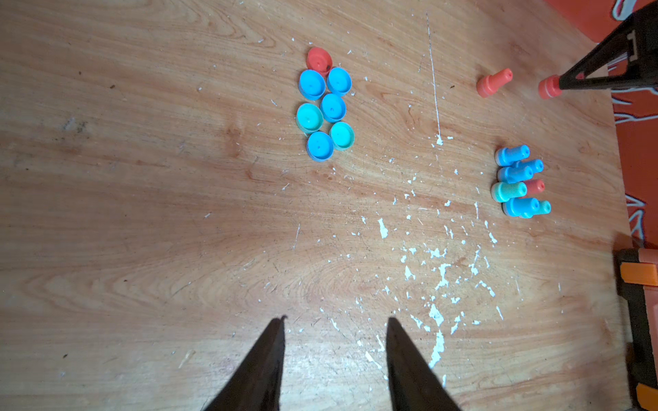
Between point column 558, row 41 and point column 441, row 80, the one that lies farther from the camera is point column 558, row 41.
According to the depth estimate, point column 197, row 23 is 200 millimeters from the camera.
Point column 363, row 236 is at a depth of 236 millimeters.
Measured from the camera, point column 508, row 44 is 394 millimeters away.
